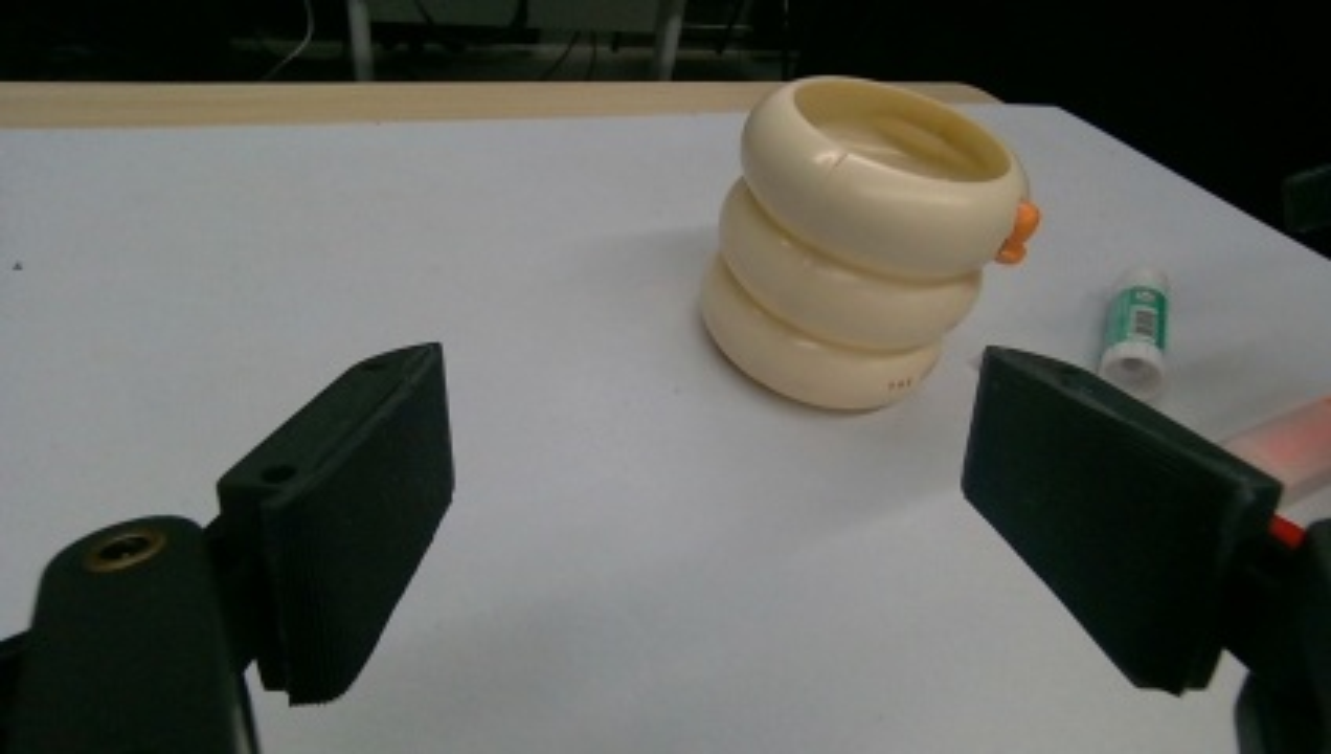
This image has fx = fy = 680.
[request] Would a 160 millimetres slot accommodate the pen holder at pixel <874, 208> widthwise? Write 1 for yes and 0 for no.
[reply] 1
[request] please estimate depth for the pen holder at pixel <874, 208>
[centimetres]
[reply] About 21.0 centimetres
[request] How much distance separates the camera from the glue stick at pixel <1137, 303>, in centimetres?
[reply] About 33.6 centimetres
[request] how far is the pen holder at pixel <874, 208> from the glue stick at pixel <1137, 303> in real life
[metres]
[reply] About 0.212 metres
